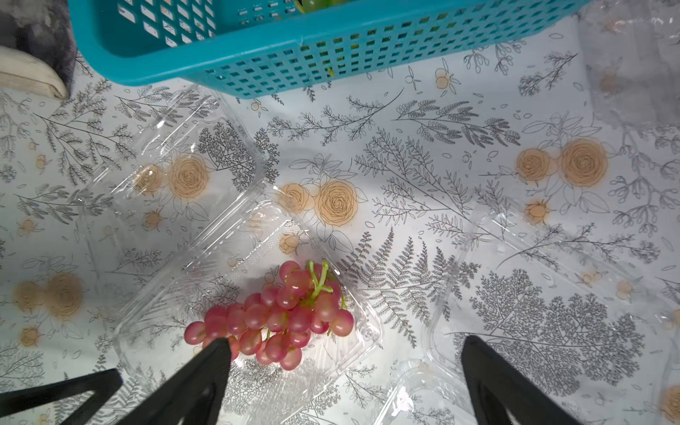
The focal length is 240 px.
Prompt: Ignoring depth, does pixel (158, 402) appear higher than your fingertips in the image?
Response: No.

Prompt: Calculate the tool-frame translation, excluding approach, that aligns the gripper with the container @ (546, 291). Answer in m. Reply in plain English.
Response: The in-plane displacement from the gripper axis to the container @ (546, 291) amounts to 0.177 m to the right and 0.061 m down.

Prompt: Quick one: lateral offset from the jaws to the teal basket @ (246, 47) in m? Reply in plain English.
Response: In the left-right direction, the teal basket is displaced from the claw by 0.052 m to the left.

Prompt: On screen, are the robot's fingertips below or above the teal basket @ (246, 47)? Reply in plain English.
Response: The robot's fingertips appear below the teal basket @ (246, 47) in the frame.

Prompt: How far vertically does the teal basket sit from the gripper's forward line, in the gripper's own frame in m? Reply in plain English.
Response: On the wrist cam picture, the teal basket is away from where the fingers aim, vertically, by 0.105 m up.

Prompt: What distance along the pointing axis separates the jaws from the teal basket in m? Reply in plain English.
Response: The forward offset of the teal basket from the gripper's fingertips along the gripper's pointing direction is 0.084 m.

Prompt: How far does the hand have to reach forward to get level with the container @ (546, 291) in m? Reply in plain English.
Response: The gripper's remaining advance to be level with the container @ (546, 291) is 0.097 m.

